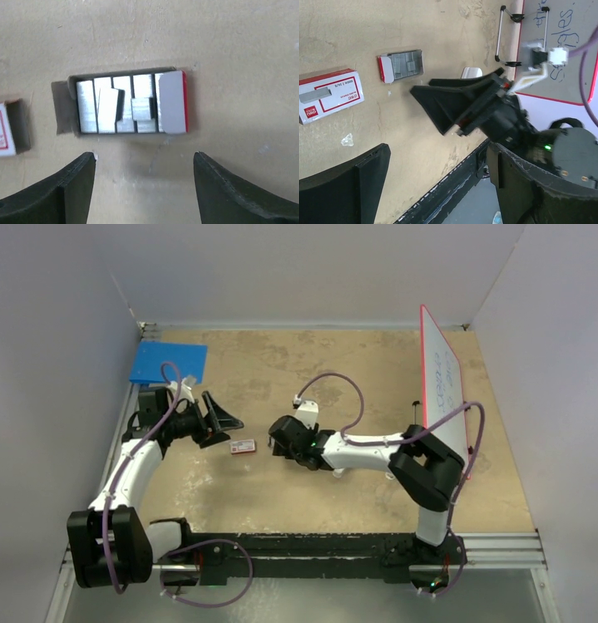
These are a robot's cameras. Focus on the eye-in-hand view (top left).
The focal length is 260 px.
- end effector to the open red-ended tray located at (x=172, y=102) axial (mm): 22
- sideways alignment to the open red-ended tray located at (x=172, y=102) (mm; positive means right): +16
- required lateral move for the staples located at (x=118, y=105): left
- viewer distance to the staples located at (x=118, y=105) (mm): 161
